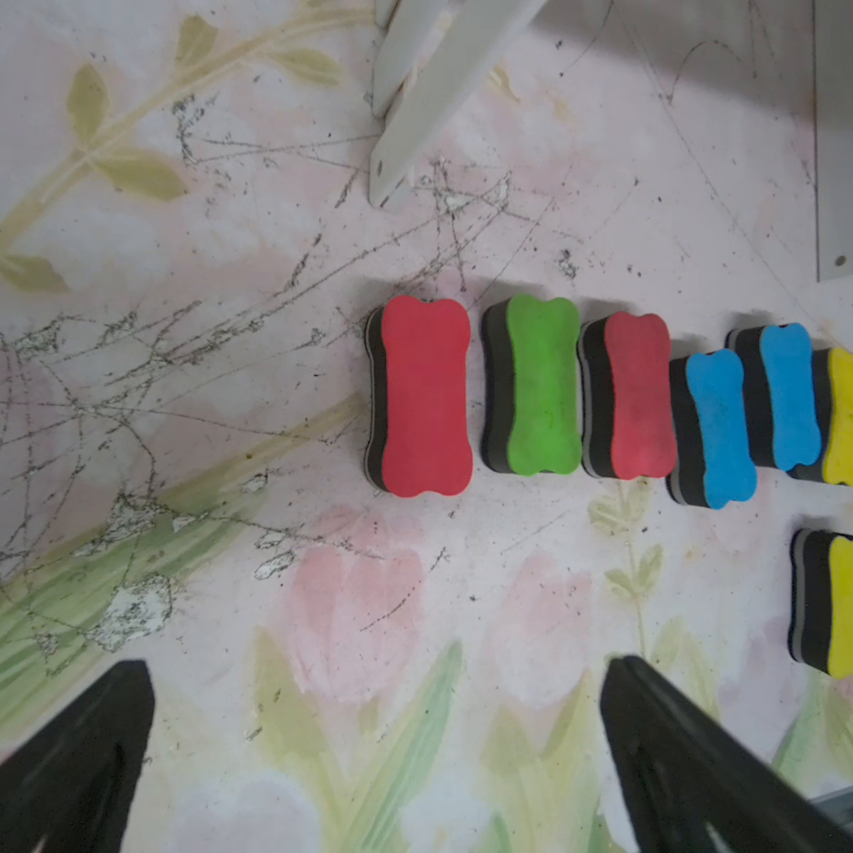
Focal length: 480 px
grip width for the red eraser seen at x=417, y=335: 1.4 inches
